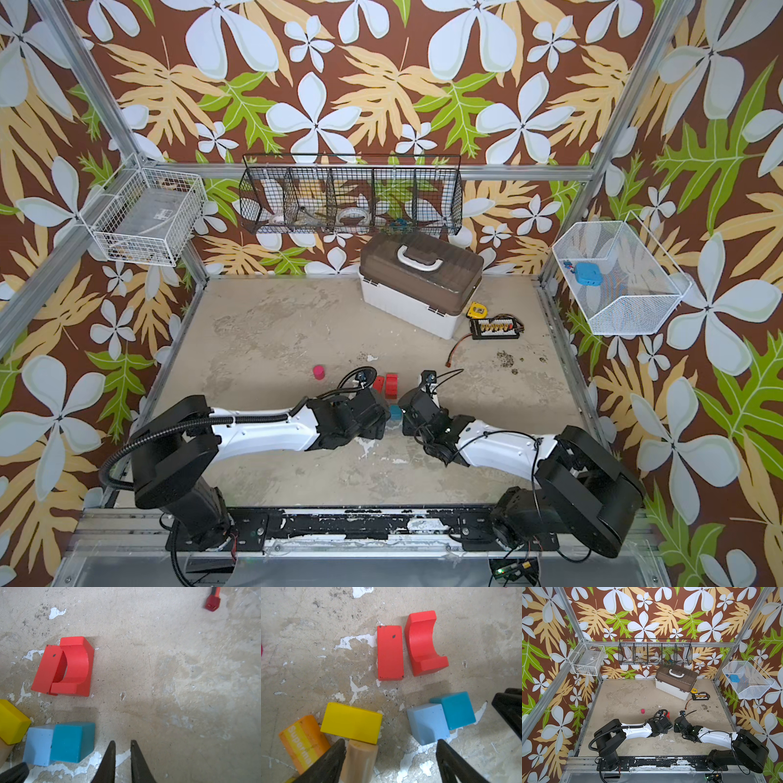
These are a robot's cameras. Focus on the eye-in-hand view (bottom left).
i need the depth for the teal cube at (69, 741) ~9.6cm.
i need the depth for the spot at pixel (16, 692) ~14.8cm.
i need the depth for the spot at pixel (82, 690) ~11.6cm.
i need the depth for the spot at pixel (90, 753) ~12.0cm.
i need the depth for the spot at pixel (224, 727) ~11.3cm.
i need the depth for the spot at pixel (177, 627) ~13.9cm.
